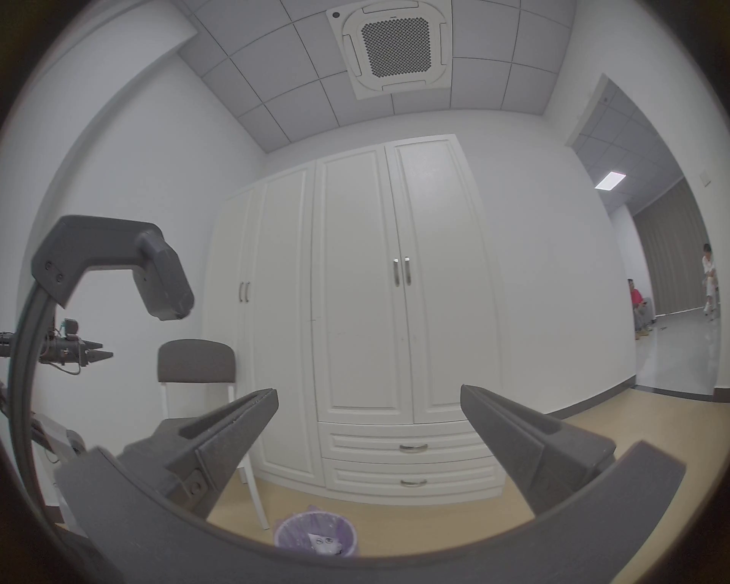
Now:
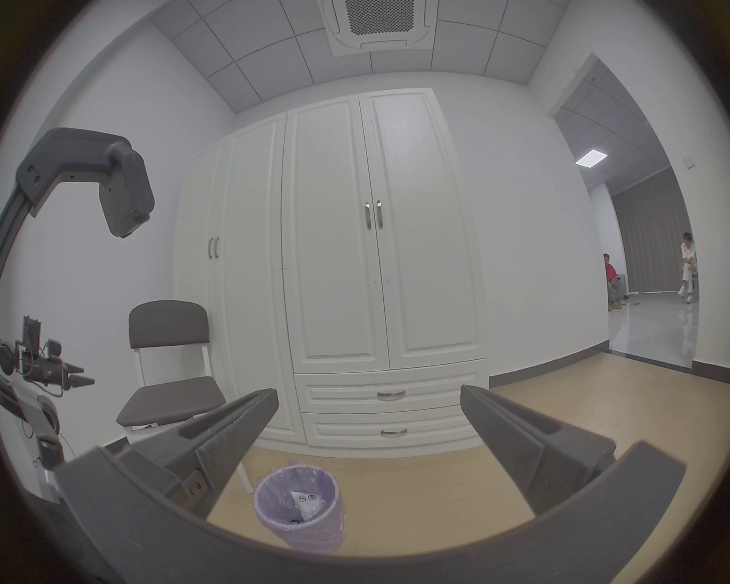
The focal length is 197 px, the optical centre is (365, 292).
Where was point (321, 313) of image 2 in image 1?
[348, 366]
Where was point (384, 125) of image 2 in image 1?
[410, 176]
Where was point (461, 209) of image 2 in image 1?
[488, 263]
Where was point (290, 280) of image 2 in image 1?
[319, 331]
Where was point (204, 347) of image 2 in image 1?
[230, 386]
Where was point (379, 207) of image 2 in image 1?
[407, 262]
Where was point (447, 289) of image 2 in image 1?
[473, 346]
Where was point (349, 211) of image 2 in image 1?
[377, 266]
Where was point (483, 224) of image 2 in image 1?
[508, 266]
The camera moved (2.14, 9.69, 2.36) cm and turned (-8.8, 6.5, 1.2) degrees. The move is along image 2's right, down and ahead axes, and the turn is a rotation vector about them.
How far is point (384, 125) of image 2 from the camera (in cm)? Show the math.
In image 1: (410, 176)
Lens distortion: too large to triangulate
Depth ≈ 73.9 cm
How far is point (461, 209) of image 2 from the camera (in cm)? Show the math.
In image 1: (488, 263)
Lens distortion: too large to triangulate
Depth ≈ 70.0 cm
